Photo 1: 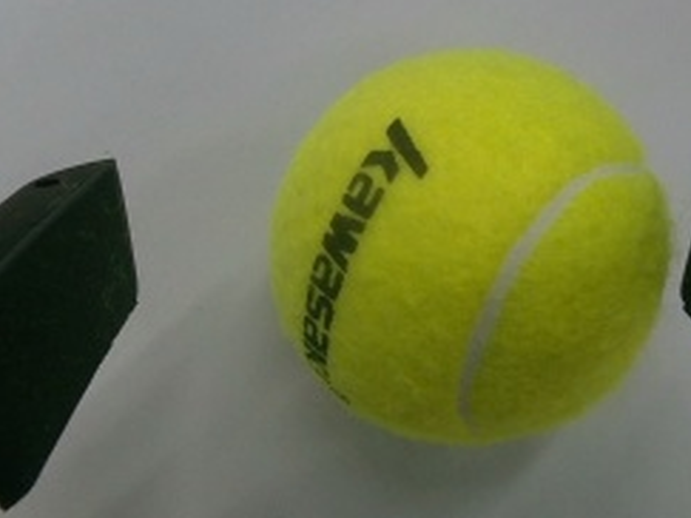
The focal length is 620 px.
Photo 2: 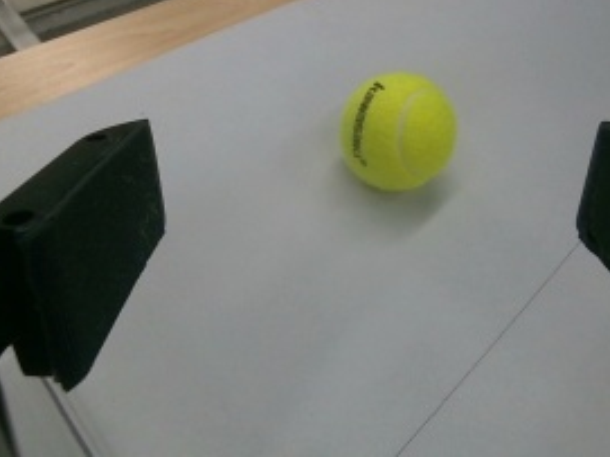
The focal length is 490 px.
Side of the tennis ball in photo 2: right.
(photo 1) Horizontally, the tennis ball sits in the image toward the right.
